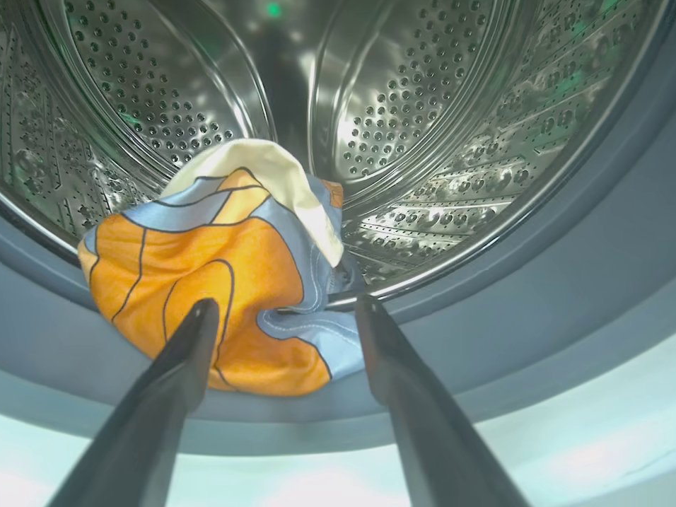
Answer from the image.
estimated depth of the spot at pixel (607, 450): 0.158 meters
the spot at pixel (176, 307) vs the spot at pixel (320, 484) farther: the spot at pixel (320, 484)
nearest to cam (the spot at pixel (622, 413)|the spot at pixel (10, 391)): the spot at pixel (10, 391)
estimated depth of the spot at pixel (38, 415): 0.115 meters
